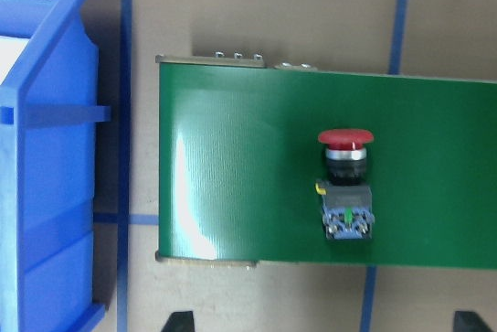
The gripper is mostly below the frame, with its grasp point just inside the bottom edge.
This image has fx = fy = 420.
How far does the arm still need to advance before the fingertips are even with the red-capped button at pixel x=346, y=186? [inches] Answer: ~6.2 inches
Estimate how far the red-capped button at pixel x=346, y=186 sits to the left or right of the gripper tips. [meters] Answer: Right 0.025 meters
